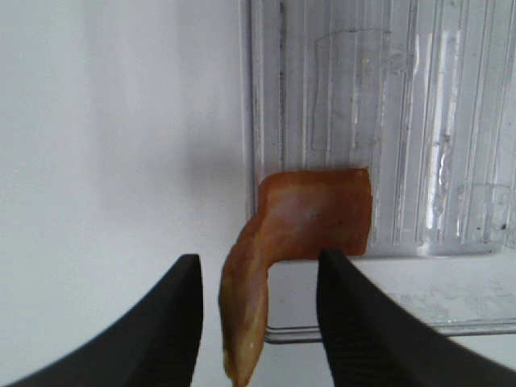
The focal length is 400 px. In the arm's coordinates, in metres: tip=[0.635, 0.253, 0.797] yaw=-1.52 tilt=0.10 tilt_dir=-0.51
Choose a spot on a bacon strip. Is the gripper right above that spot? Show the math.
Bacon strip: at (298, 226)
Where the gripper would land: (256, 280)
Gap right in the image ≈ 0.025 m
Gap up in the image ≈ -0.009 m (as if seen from straight overhead; perspective puts the point's pixel above the landing spot)
Image right, in the arm's axes = (cos(yaw), sin(yaw)) = (cos(-1.52), sin(-1.52)) = (0.051, -0.999)
Image up, in the arm's axes = (-sin(yaw), cos(yaw)) = (0.999, 0.051)
Move = gap right × image right + gap up × image up = 0.025 × (0.051, -0.999) + (-0.009) × (0.999, 0.051) = (-0.008, -0.025) m
Target = tip + move = (0.635, 0.253) + (-0.008, -0.025) = (0.627, 0.228) m
Length of the move = √((-0.008)² + (-0.025)²) = 0.026 m
Lined up (within 0.02 m)? 0.026 ≥ 0.02, so no
